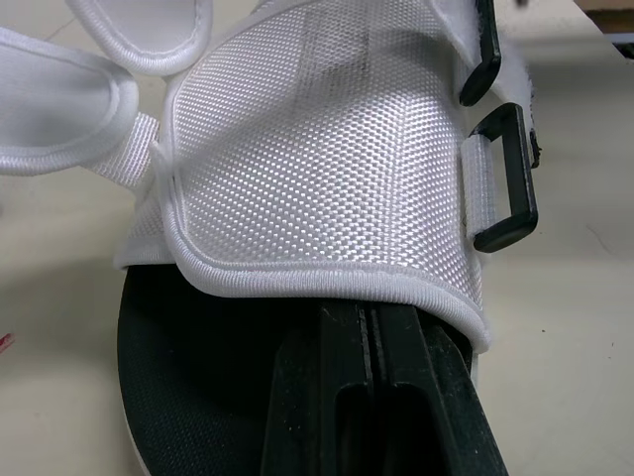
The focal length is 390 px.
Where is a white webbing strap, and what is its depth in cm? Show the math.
Location: (124, 168)
Endpoints: (111, 179), (144, 114)
Span in the image = √((144 − 111)² + (179 − 114)²) = 73 px
True span ≈ 2.4 cm
Distance = focal length × true span / span in the image = 390 × 2.4 / 73 = 12.8 cm
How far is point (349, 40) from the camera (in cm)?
10.6
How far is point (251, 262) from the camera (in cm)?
7.7
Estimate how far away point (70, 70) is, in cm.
11.0
